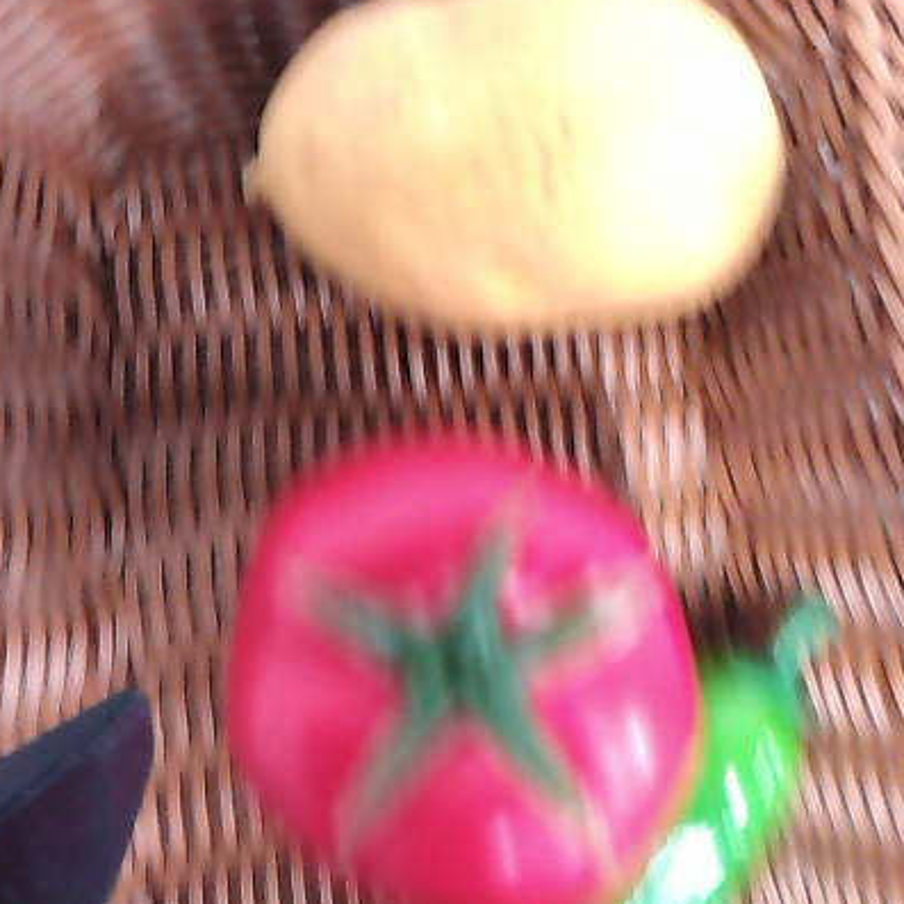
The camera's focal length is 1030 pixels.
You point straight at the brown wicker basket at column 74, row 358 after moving 9.7 centimetres left and 1.6 centimetres up.
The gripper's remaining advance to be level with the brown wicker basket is 10.3 centimetres.
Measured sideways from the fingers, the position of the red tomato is 1.2 centimetres left.
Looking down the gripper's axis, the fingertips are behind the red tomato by 3.0 centimetres.
